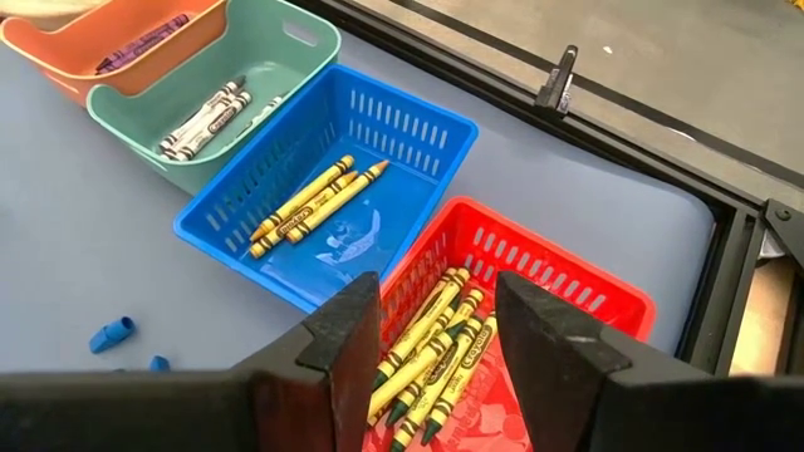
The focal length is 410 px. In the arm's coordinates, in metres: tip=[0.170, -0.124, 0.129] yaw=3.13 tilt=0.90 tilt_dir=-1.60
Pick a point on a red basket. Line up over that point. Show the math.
Red basket: pixel (591, 283)
Where the gripper would land: (413, 378)
Offset right in the image ≈ 0.089 m
Offset up in the image ≈ 0.040 m
Image right, in the arm's axes = (cos(yaw), sin(yaw)) = (cos(3.13), sin(3.13)) = (-1.000, 0.012)
Image up, in the arm's axes = (-sin(yaw), cos(yaw)) = (-0.012, -1.000)
Move = offset right · image right + offset up · image up = 0.089 · (-1.000, 0.012) + 0.040 · (-0.012, -1.000) = (-0.089, -0.039) m
Goal = tip + move = (0.170, -0.124) + (-0.089, -0.039) = (0.081, -0.163) m
Length of the move = √((-0.089)² + (-0.039)²) = 0.097 m
Lined up before the move (within 0.02 m)? 0.097 ≥ 0.02, so no
